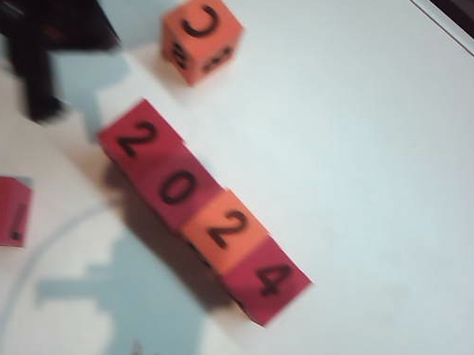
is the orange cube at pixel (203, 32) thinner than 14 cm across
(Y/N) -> Y.
